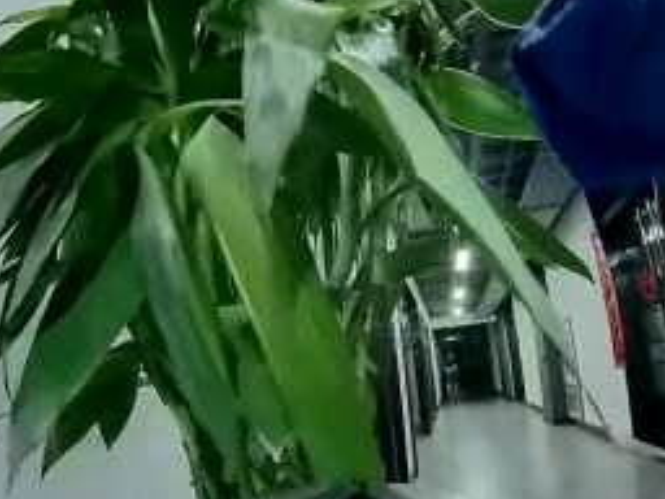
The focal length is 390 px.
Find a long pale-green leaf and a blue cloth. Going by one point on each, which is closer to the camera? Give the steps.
Long pale-green leaf: pixel (307, 349), depth ≈ 15.3 cm
Blue cloth: pixel (629, 53), depth ≈ 10.1 cm
Depths: 10.1 < 15.3
Closer to the camera: blue cloth
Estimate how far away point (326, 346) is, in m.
0.16
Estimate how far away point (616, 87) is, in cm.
11.1
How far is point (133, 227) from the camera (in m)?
0.17
